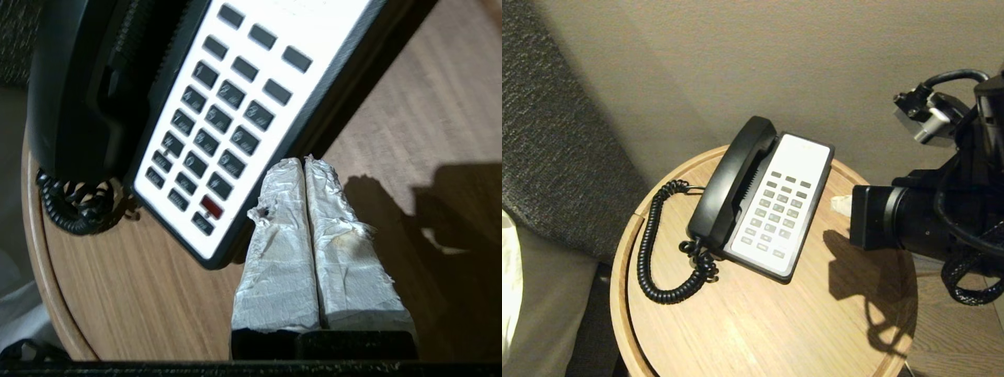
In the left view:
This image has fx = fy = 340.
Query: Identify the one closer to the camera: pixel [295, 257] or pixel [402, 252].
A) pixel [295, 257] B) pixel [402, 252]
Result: A
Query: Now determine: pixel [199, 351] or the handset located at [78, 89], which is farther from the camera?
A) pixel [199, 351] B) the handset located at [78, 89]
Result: A
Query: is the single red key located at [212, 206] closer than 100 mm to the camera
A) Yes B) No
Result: B
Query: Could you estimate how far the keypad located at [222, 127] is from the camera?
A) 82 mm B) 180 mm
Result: B
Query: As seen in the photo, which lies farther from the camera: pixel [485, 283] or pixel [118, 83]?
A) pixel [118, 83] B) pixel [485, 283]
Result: A
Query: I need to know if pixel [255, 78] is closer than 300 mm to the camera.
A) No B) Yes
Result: B
